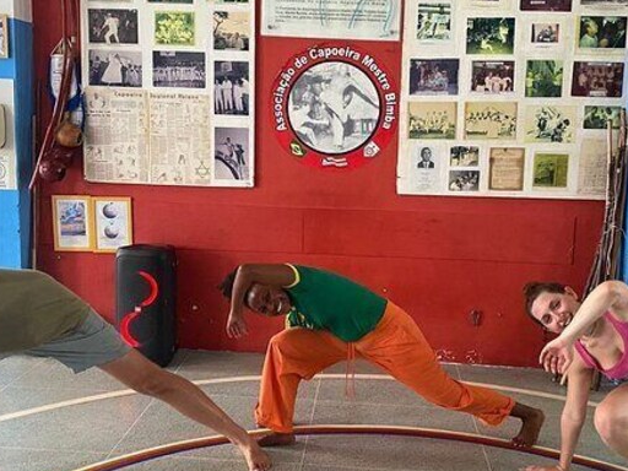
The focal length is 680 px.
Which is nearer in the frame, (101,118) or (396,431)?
(396,431)

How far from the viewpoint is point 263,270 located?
3.19m

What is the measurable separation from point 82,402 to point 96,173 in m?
1.67

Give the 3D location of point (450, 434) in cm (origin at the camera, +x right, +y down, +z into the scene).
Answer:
(75, 109, 369)

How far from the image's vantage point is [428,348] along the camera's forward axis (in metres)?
3.39

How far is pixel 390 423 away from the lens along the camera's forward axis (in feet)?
12.5

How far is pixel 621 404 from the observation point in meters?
2.99

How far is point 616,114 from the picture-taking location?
4.51 m

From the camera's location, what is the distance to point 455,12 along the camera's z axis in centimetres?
455

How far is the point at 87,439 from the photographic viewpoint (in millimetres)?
3571

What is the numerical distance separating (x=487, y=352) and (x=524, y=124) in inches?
63.7

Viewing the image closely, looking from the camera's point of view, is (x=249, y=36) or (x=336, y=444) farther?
(x=249, y=36)

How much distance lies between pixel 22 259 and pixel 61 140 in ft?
2.93

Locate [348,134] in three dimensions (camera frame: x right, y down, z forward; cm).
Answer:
(24, -70, 474)

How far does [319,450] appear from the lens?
3.49m

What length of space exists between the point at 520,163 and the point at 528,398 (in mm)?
1569

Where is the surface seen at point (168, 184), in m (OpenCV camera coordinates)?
(-1.02, -0.36, 4.89)

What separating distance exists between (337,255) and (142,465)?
2.04m

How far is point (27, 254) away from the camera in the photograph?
16.2 ft

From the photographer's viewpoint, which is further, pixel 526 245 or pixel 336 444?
pixel 526 245

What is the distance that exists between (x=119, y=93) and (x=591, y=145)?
326cm
